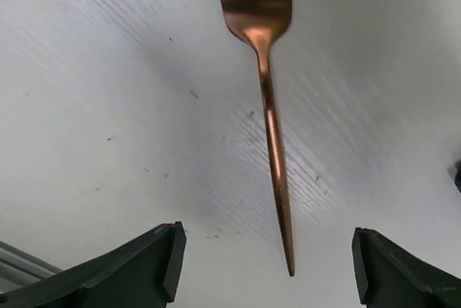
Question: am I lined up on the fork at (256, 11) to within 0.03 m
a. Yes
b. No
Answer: b

